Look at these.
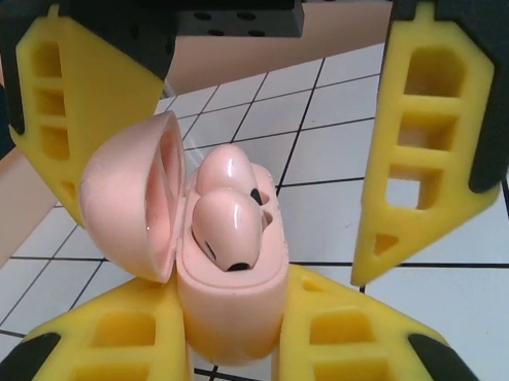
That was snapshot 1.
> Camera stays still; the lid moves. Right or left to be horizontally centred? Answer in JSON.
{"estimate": "right"}
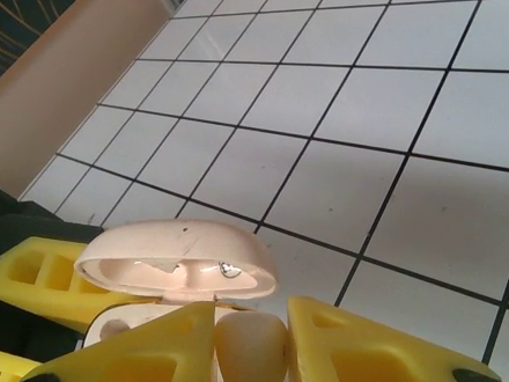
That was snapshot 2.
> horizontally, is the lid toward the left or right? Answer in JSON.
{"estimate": "left"}
